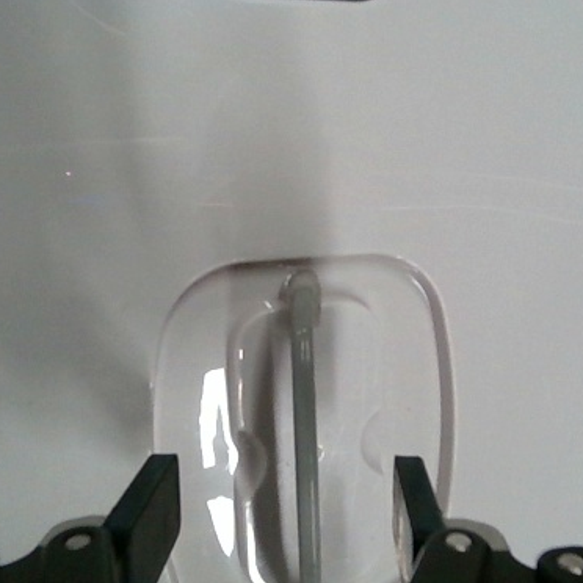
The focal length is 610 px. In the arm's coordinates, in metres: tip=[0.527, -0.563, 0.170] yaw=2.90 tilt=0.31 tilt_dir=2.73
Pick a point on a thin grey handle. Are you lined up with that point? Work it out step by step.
Thin grey handle: at (306, 442)
Going straight down, the gripper lands at: (263, 462)
Gap right in the picture ≈ 0.011 m
Gap up in the picture ≈ 0.008 m
Picture right, in the arm's axes = (cos(yaw), sin(yaw)) = (cos(2.90), sin(2.90)) = (-0.971, 0.239)
Picture up, in the arm's axes = (-sin(yaw), cos(yaw)) = (-0.239, -0.971)
Move = gap right × picture right + gap up × picture up = 0.011 × (-0.971, 0.239) + 0.008 × (-0.239, -0.971) = (-0.013, -0.005) m
Target = tip + move = (0.527, -0.563) + (-0.013, -0.005) = (0.514, -0.568) m
Distance to move = √((-0.013)² + (-0.005)²) = 0.014 m
Lined up (within 0.02 m)? 0.014 < 0.02, so yes
